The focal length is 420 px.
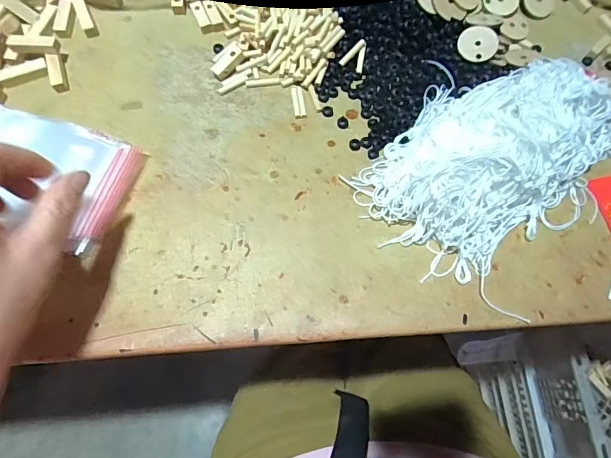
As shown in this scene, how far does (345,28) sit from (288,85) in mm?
73

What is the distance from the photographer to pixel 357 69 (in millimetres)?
378

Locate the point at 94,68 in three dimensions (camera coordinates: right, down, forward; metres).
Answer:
(-0.190, -0.145, 0.388)

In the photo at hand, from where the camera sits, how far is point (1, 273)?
9.09 inches

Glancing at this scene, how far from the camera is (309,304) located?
1.012ft

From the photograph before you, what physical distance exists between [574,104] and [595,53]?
11.2cm

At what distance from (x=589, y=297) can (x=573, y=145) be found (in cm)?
11.6

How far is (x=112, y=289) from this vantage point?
0.314 meters

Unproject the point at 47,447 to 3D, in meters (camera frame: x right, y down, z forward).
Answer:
(-0.547, 0.465, 0.918)

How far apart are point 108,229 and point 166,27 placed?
0.205 m

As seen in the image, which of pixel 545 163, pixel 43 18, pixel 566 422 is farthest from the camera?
pixel 566 422

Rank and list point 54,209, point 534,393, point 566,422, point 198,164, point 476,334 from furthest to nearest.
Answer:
1. point 476,334
2. point 534,393
3. point 566,422
4. point 198,164
5. point 54,209

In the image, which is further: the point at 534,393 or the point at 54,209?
the point at 534,393

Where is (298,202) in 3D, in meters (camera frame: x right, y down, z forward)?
(-0.005, -0.021, 0.341)

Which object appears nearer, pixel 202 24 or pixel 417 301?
pixel 417 301

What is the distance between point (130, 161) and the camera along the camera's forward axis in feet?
1.132

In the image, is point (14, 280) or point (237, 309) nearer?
point (14, 280)

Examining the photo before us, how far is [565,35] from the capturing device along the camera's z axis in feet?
1.307

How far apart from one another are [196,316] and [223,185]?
0.107 meters

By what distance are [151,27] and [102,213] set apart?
0.631 feet

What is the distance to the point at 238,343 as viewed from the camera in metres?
0.300

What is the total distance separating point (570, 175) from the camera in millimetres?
323

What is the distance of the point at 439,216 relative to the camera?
0.311 meters
